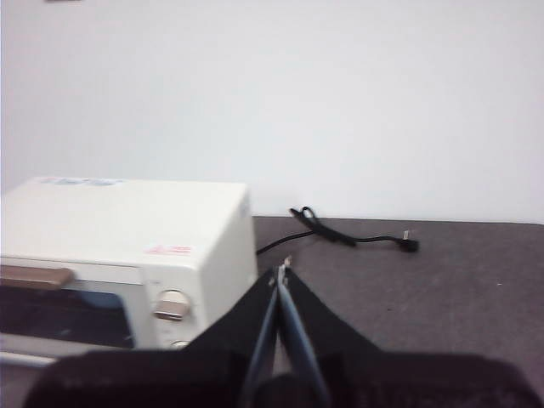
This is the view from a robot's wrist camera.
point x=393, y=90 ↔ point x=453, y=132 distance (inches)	5.6
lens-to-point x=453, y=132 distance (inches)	29.1
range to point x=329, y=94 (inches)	29.0
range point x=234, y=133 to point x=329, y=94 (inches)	8.2
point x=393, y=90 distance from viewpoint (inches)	28.3
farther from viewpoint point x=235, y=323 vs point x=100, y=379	point x=235, y=323
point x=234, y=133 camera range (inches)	31.4
